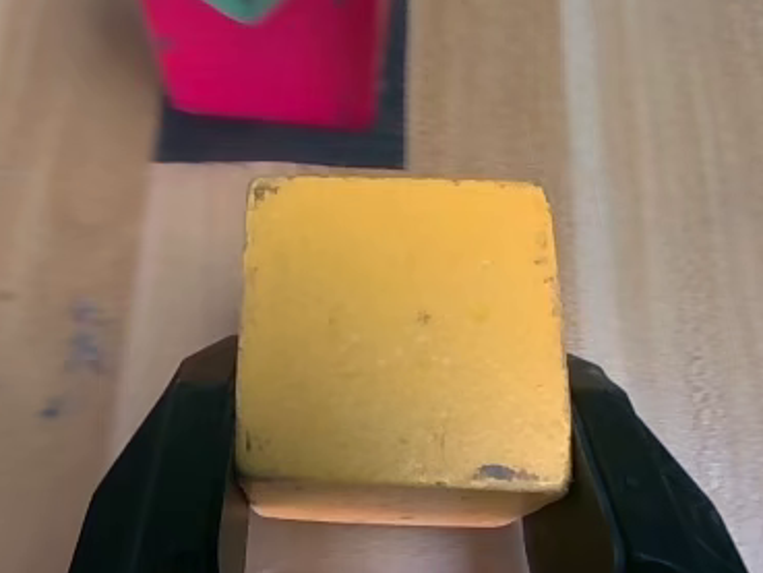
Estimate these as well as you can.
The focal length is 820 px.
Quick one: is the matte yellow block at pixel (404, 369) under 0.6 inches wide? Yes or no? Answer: no
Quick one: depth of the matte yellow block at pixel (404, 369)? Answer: 0.092 metres
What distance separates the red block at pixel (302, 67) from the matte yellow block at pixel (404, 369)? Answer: 0.076 metres
